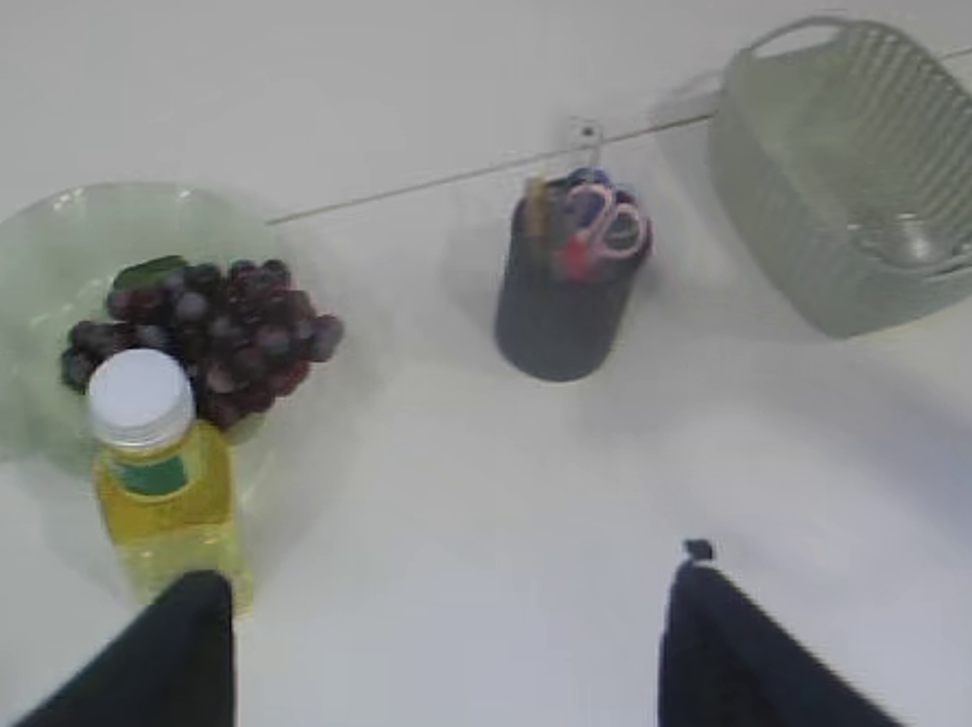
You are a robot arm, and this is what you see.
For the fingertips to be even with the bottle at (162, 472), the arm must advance 31 centimetres.
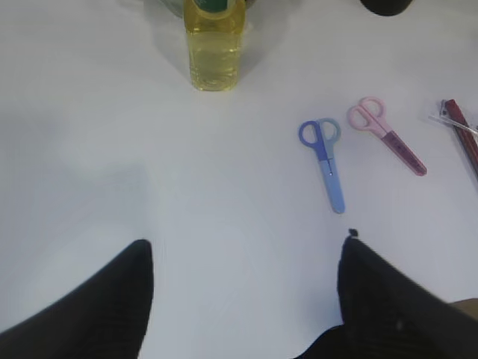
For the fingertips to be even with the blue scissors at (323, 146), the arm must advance 34 centimetres.
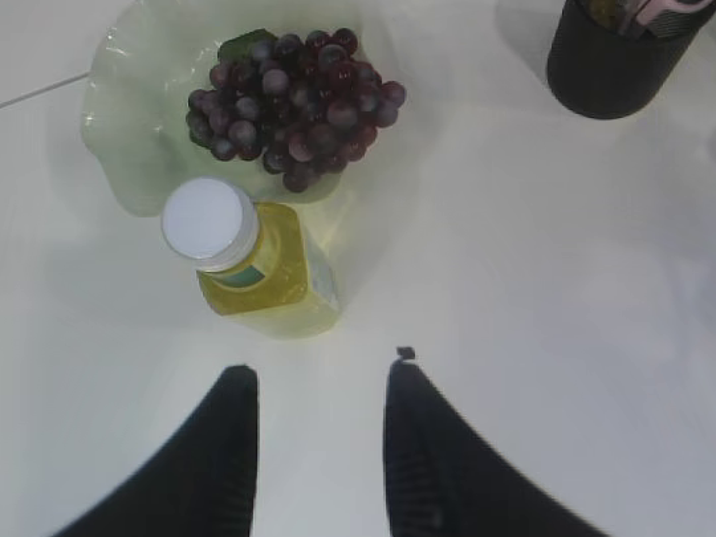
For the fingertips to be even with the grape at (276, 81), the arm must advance 35 centimetres.
